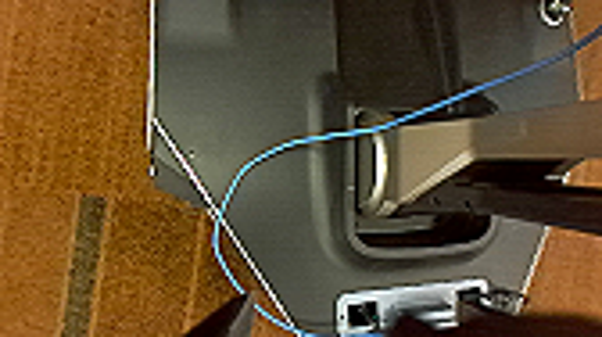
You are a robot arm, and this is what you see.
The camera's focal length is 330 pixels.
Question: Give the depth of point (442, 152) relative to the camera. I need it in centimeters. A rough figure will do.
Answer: ~27cm

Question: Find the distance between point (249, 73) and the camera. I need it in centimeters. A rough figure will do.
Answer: ~39cm

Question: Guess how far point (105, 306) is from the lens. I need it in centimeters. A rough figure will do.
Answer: ~64cm

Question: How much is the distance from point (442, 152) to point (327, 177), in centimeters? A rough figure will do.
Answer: ~15cm

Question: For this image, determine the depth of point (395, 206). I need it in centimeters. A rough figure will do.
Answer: ~34cm

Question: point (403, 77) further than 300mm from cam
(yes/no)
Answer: yes

